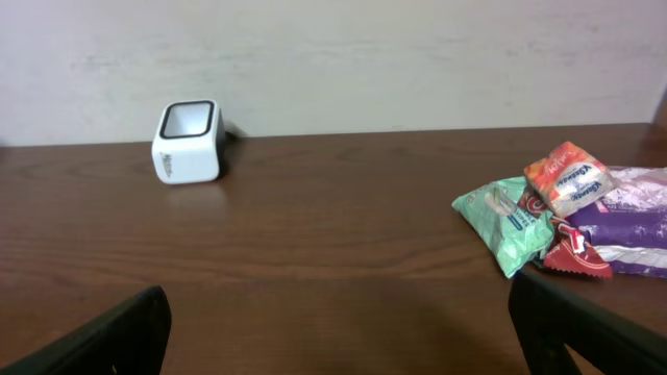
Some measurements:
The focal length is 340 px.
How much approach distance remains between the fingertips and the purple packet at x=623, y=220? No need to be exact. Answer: About 18 cm.
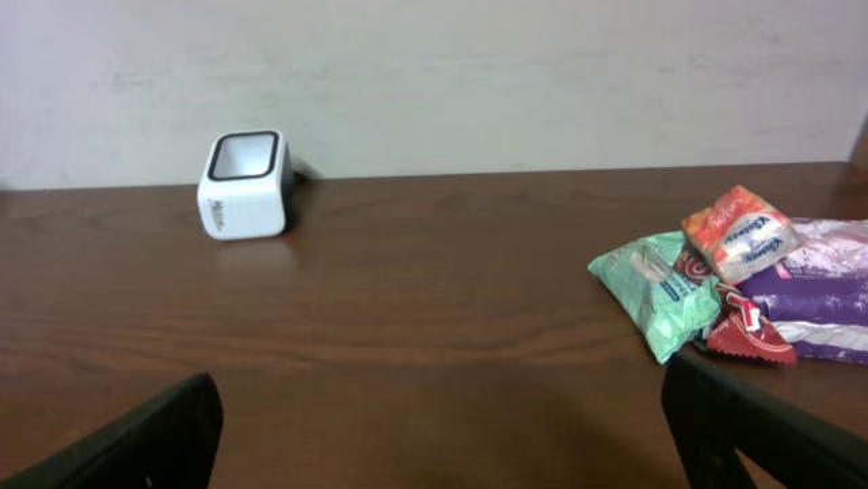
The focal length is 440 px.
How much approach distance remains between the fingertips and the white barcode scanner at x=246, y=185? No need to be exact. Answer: About 37 cm.
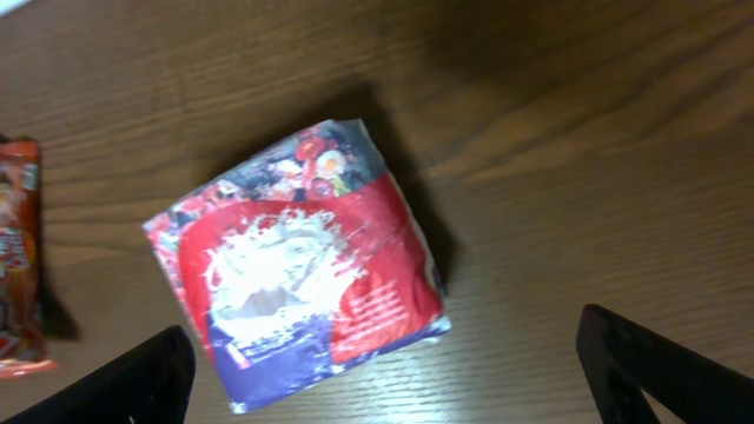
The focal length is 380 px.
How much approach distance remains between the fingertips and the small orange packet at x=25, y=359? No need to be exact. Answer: About 12 cm.
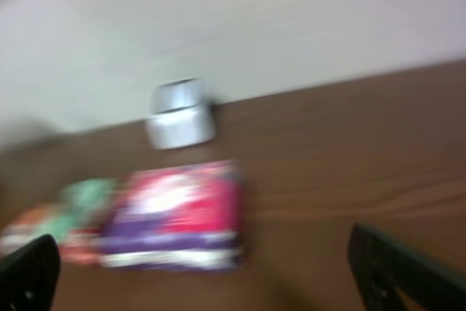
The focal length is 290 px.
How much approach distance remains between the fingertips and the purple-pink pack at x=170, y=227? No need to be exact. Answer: About 15 cm.
